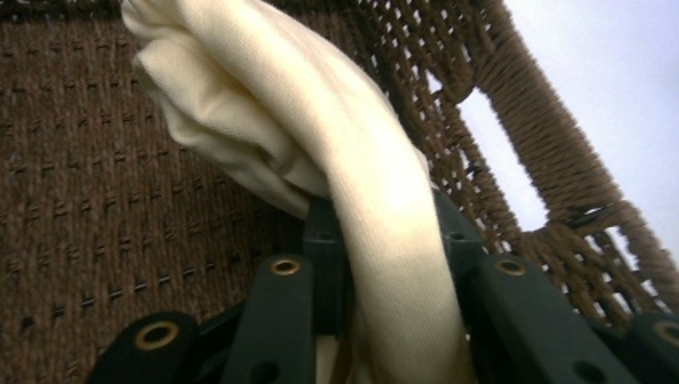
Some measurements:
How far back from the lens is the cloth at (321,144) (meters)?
~0.076 m

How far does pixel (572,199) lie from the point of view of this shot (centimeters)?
~14.1 cm

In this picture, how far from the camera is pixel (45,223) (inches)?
~6.8 in

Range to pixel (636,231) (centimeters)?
~12.5 cm

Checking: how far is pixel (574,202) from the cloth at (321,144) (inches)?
~4.7 in

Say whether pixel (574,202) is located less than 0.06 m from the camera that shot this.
No

